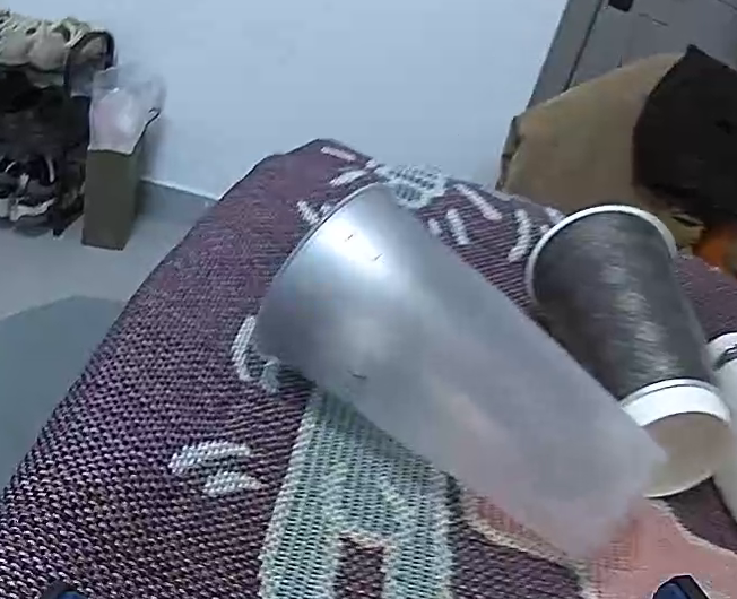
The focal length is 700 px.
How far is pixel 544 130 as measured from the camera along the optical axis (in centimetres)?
97.7

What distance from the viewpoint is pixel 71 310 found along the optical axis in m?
0.785

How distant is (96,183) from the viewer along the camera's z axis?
160.1cm

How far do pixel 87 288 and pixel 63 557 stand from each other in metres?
1.486

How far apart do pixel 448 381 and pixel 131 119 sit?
153.6 cm

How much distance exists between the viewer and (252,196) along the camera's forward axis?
0.377 meters

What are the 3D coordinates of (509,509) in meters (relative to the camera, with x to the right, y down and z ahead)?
(0.054, 0.079, 0.253)

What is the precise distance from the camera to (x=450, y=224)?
0.416 meters

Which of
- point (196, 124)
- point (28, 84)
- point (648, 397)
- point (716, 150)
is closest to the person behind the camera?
point (648, 397)

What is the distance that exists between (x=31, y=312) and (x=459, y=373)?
68.0 cm

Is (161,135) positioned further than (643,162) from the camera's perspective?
Yes

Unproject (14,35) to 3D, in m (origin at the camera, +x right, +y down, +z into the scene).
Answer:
(-0.837, -0.659, 1.431)

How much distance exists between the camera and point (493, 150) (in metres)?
1.682

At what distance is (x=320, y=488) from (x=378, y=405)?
38 mm

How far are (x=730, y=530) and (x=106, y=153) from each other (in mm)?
1577

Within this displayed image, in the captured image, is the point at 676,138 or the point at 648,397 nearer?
the point at 648,397

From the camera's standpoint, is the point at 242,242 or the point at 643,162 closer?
the point at 242,242

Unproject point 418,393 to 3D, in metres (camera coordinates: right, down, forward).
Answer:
(0.018, 0.034, 0.249)

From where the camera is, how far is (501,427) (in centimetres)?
24.4

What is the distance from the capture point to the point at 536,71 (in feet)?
5.144

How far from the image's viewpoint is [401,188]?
418mm

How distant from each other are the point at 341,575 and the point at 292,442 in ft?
0.200

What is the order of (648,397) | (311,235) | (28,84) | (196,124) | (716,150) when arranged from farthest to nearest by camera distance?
1. (196,124)
2. (28,84)
3. (716,150)
4. (648,397)
5. (311,235)
